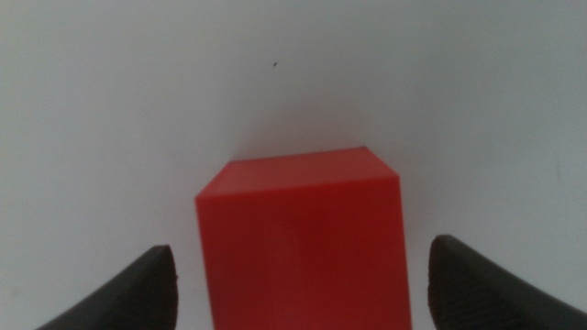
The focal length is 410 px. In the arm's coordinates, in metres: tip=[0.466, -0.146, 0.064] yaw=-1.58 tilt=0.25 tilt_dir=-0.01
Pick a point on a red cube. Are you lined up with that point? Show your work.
Red cube: at (303, 242)
Spot straight below the gripper: (311, 266)
Offset right in the picture ≈ -0.002 m
Offset up in the picture ≈ 0.010 m
Picture right, in the arm's axes = (cos(yaw), sin(yaw)) = (cos(-1.58), sin(-1.58)) = (-0.009, -1.000)
Picture up, in the arm's axes = (-sin(yaw), cos(yaw)) = (1.000, -0.009)
Move = offset right × picture right + offset up × picture up = -0.002 × (-0.009, -1.000) + 0.010 × (1.000, -0.009) = (0.010, 0.002) m
New position = tip + move = (0.466, -0.146) + (0.010, 0.002) = (0.476, -0.144) m
Length of the move = √(0.010² + 0.002²) = 0.010 m
Lined up (within 0.02 m)? 0.010 < 0.02, so yes
